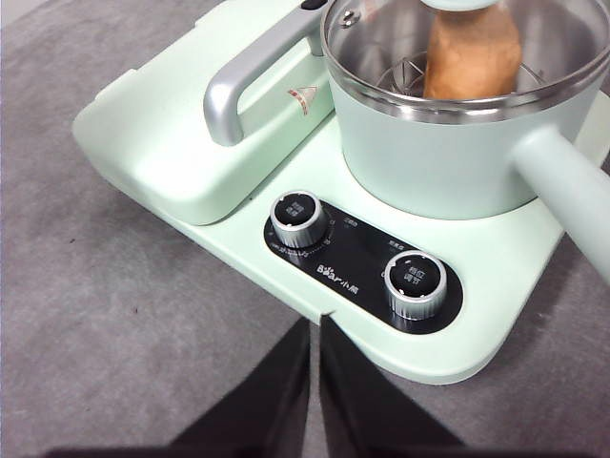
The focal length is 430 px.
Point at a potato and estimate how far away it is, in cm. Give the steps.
Position in the image: (474, 56)
Edge pixels: (427, 50), (521, 48)
Apparent size = √((521 − 427)² + (50 − 48)²) = 94 px
True size ≈ 5.1 cm
Distance from the camera = focal length × true size ÷ apparent size = 430 × 5.1 ÷ 94 = 23.3 cm
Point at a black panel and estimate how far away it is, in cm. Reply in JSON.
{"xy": [357, 268], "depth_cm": 26.1}
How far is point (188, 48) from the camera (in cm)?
38.3
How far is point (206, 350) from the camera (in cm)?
30.8
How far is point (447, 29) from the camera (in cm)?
24.0
